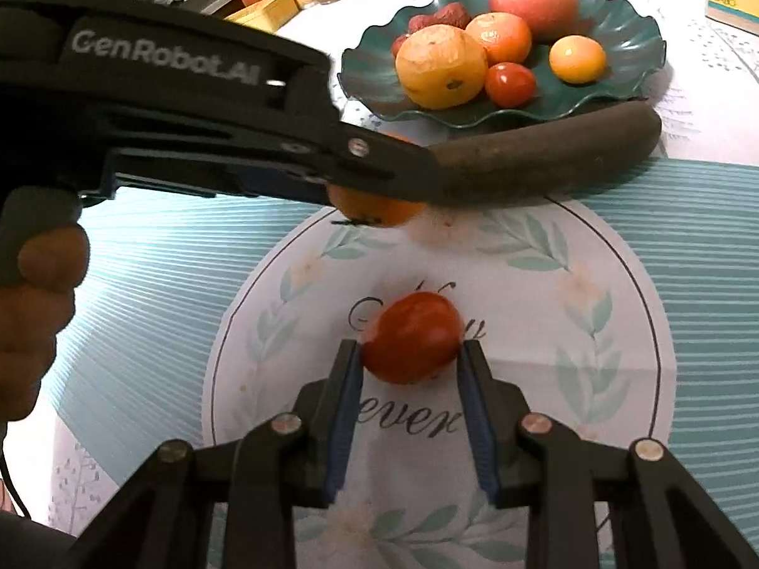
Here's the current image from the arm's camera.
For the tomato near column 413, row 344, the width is 3 cm.
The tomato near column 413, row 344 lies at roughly 11 cm from the camera.
